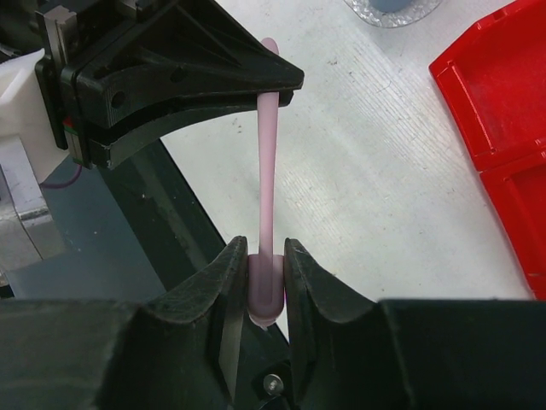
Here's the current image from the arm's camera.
Relative to the camera, is point column 369, row 32 nearer than point column 95, row 92? Write 1 for yes and 0 for no.
0
I need to know: is point column 339, row 276 nearer the camera than point column 470, row 225 is? Write 1 for yes and 0 for no.
0
Which has the lower depth value, point column 119, row 80 or point column 363, row 138?
That would be point column 119, row 80.
